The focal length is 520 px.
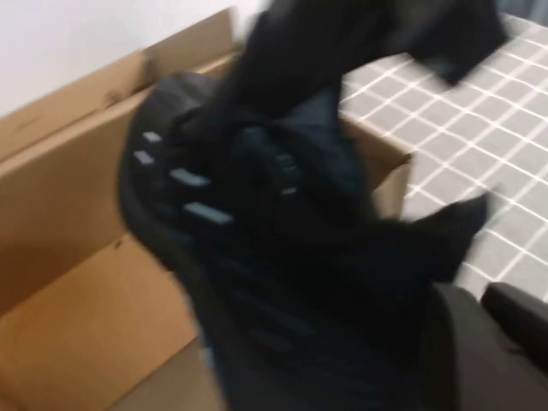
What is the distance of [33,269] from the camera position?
1.485 ft

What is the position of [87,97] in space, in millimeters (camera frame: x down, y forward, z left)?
(-140, 611, 214)

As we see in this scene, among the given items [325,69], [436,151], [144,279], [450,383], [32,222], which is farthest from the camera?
[436,151]

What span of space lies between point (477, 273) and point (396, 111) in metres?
0.24

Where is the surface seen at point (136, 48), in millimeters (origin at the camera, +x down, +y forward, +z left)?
(-207, 642, 165)

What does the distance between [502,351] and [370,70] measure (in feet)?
2.14

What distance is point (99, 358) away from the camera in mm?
425

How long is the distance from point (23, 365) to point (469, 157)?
0.48 metres

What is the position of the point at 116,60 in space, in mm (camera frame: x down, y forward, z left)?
(-189, 630, 186)

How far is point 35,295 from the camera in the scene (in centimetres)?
46.7

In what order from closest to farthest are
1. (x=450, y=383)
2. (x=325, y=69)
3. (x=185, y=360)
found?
(x=450, y=383), (x=325, y=69), (x=185, y=360)

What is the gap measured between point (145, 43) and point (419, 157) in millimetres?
359

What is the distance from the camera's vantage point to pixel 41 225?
43.5 centimetres

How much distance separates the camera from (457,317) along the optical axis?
9.4 centimetres

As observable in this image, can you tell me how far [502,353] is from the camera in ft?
0.27

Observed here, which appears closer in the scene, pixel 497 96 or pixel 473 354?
pixel 473 354

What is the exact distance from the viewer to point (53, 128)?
1.951ft

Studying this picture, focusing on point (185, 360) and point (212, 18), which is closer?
point (185, 360)

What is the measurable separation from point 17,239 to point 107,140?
108mm

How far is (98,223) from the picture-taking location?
0.47 metres

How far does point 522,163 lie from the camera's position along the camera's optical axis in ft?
1.82

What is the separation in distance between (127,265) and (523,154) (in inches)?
16.91

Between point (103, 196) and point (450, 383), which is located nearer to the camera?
point (450, 383)
